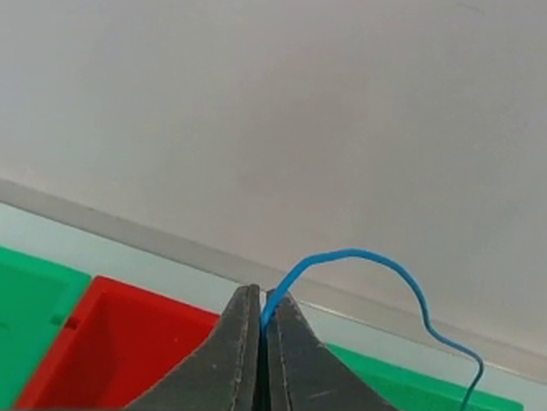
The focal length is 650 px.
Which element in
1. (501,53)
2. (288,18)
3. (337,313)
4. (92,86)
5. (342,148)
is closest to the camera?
(501,53)

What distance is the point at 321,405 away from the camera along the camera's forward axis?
80 mm

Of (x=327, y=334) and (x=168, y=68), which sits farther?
(x=327, y=334)

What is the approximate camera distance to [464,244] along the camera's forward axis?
411 mm

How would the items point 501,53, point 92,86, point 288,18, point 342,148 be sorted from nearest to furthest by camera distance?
point 501,53 → point 288,18 → point 342,148 → point 92,86

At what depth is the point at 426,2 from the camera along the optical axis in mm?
316

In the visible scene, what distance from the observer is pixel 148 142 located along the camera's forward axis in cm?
44.6

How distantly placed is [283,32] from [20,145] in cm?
25.2

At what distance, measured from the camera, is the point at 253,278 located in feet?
1.60

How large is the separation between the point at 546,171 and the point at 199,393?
318mm

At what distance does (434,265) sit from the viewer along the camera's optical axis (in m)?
0.43

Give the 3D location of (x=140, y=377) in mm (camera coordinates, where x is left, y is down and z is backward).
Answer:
(83, 107, -396)

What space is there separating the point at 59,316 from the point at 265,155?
16.2 centimetres

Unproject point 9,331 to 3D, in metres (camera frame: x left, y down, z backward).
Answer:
(0.172, 0.082, -0.413)

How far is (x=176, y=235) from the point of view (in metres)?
0.51

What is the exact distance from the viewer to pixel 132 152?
458 mm

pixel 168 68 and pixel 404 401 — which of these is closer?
pixel 404 401

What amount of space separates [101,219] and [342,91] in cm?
24.1

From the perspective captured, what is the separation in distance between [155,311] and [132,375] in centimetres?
7.1

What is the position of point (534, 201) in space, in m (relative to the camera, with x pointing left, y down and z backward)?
(-0.151, -0.002, -0.372)

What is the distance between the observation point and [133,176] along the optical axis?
47.5cm

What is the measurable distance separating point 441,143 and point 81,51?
23.1 cm

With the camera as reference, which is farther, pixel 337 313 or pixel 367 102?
pixel 337 313
